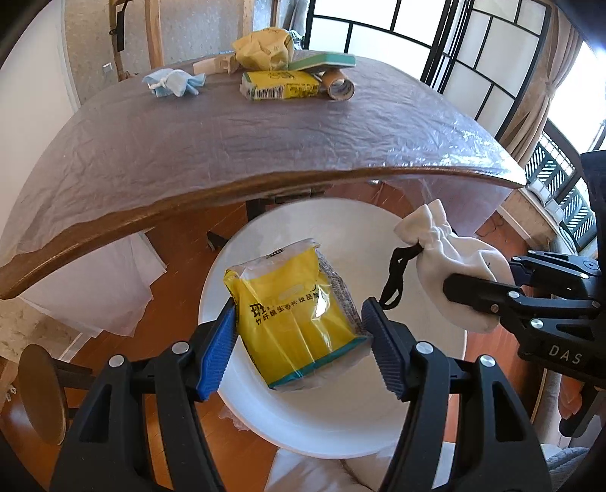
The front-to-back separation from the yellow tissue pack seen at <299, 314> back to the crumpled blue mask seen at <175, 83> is 2.6 inches.
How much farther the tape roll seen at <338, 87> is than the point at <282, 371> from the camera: 4.2 inches.
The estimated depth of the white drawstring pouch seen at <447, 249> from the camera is 4.9 inches.
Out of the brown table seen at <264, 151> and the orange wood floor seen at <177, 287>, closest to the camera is the brown table.
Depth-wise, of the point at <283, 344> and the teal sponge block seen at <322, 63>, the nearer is the point at <283, 344>.
